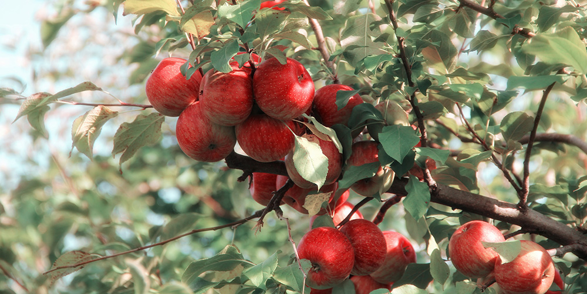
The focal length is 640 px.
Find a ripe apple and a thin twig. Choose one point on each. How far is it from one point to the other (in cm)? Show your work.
Ripe apple: pixel (283, 89), depth ≈ 68.0 cm
Thin twig: pixel (161, 243), depth ≈ 80.3 cm
Offset across the image ≈ 24.1 cm
Depth offset = 80.3 − 68.0 = 12.3 cm
Total distance = √(offset across the image² + depth offset²) = √(24.1² + 12.3²) = 27.1 cm
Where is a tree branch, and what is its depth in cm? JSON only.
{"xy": [529, 150], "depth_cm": 72.3}
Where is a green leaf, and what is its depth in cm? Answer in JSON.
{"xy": [215, 264], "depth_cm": 73.6}
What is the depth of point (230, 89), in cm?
68.5
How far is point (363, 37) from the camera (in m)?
0.807
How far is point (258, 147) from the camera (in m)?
0.720
